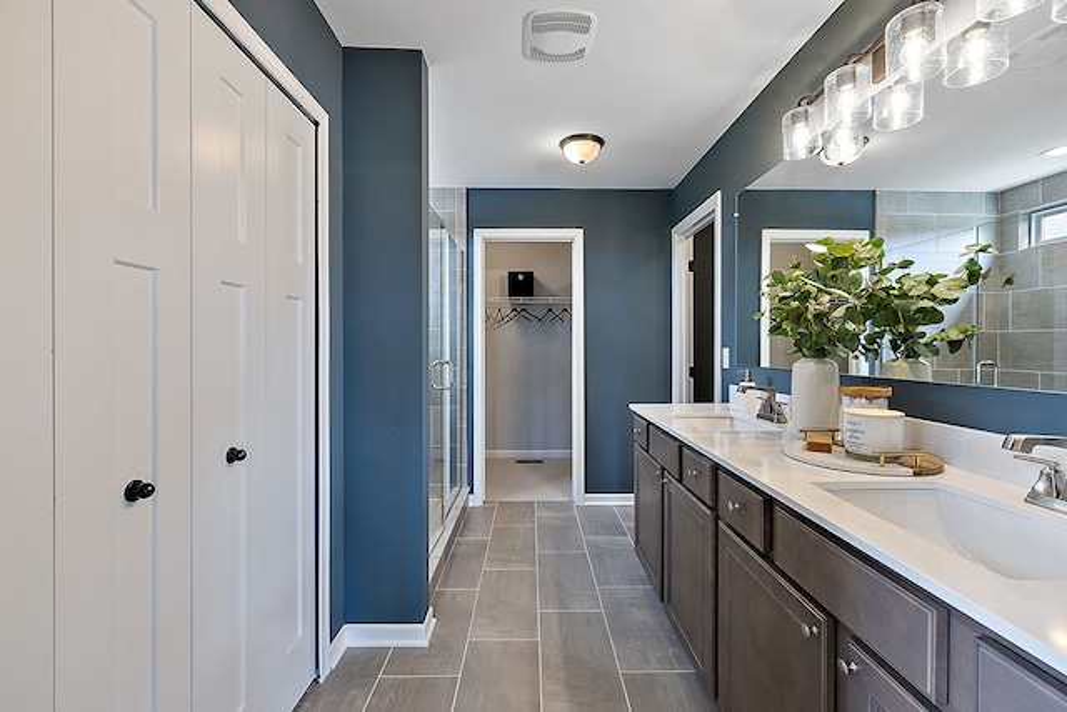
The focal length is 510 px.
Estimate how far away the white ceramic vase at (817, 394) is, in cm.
168.5
